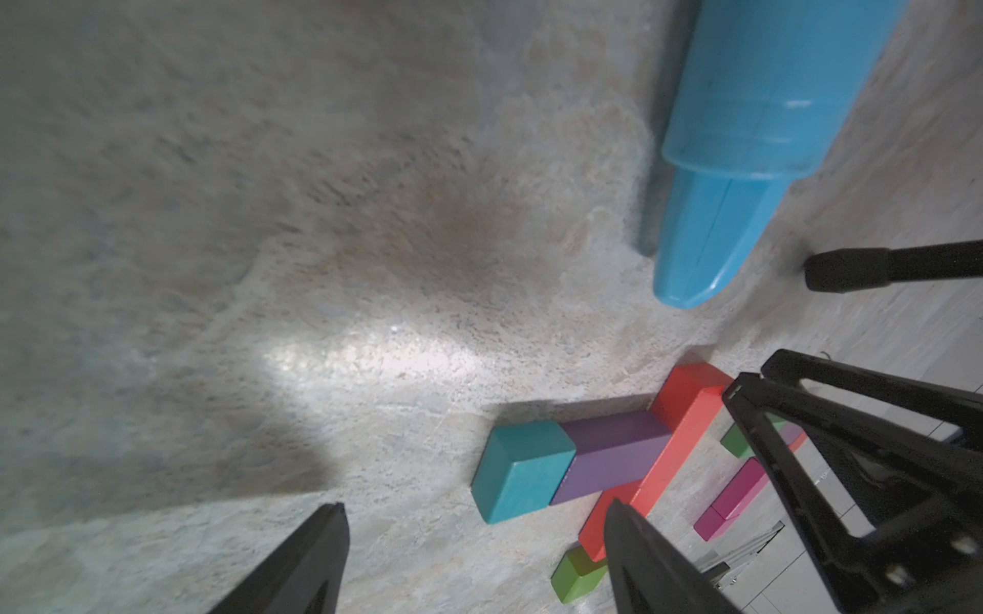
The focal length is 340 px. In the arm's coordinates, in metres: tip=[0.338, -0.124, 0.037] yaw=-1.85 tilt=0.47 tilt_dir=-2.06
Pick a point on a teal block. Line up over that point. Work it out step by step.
Teal block: pixel (527, 457)
Where the gripper would land: (447, 447)
Gap right in the image ≈ 0.022 m
Gap up in the image ≈ -0.002 m
Image right, in the arm's axes = (cos(yaw), sin(yaw)) = (cos(-1.85), sin(-1.85)) = (-0.276, -0.961)
Image up, in the arm's axes = (-sin(yaw), cos(yaw)) = (0.961, -0.276)
Move = gap right × image right + gap up × image up = 0.022 × (-0.276, -0.961) + (-0.002) × (0.961, -0.276) = (-0.008, -0.021) m
New position = tip + move = (0.338, -0.124) + (-0.008, -0.021) = (0.330, -0.145) m
Length of the move = √((-0.008)² + (-0.021)²) = 0.022 m
Already lined up (within 0.02 m)? 0.022 ≥ 0.02, so no
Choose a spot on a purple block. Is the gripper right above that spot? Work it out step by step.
Purple block: pixel (619, 442)
Where the gripper would land: (447, 447)
Gap right in the image ≈ 0.067 m
Gap up in the image ≈ -0.018 m
Image right, in the arm's axes = (cos(yaw), sin(yaw)) = (cos(-1.85), sin(-1.85)) = (-0.276, -0.961)
Image up, in the arm's axes = (-sin(yaw), cos(yaw)) = (0.961, -0.276)
Move = gap right × image right + gap up × image up = 0.067 × (-0.276, -0.961) + (-0.018) × (0.961, -0.276) = (-0.036, -0.059) m
New position = tip + move = (0.338, -0.124) + (-0.036, -0.059) = (0.302, -0.183) m
Length of the move = √((-0.036)² + (-0.059)²) = 0.069 m
Lined up (within 0.02 m)? 0.069 ≥ 0.02, so no
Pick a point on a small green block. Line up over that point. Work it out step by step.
Small green block: pixel (578, 574)
Where the gripper would land: (447, 447)
Gap right in the image ≈ 0.071 m
Gap up in the image ≈ -0.132 m
Image right, in the arm's axes = (cos(yaw), sin(yaw)) = (cos(-1.85), sin(-1.85)) = (-0.276, -0.961)
Image up, in the arm's axes = (-sin(yaw), cos(yaw)) = (0.961, -0.276)
Move = gap right × image right + gap up × image up = 0.071 × (-0.276, -0.961) + (-0.132) × (0.961, -0.276) = (-0.146, -0.032) m
New position = tip + move = (0.338, -0.124) + (-0.146, -0.032) = (0.192, -0.156) m
Length of the move = √((-0.146)² + (-0.032)²) = 0.149 m
Already lined up (within 0.02 m)? 0.149 ≥ 0.02, so no
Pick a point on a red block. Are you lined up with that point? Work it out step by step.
Red block: pixel (687, 403)
Where the gripper would land: (447, 447)
Gap right in the image ≈ 0.105 m
Gap up in the image ≈ -0.016 m, after correcting for the viewing angle (in raw pixels, the point is above the landing spot)
Image right, in the arm's axes = (cos(yaw), sin(yaw)) = (cos(-1.85), sin(-1.85)) = (-0.276, -0.961)
Image up, in the arm's axes = (-sin(yaw), cos(yaw)) = (0.961, -0.276)
Move = gap right × image right + gap up × image up = 0.105 × (-0.276, -0.961) + (-0.016) × (0.961, -0.276) = (-0.044, -0.096) m
New position = tip + move = (0.338, -0.124) + (-0.044, -0.096) = (0.294, -0.220) m
Length of the move = √((-0.044)² + (-0.096)²) = 0.106 m
Lined up (within 0.02 m)? 0.106 ≥ 0.02, so no
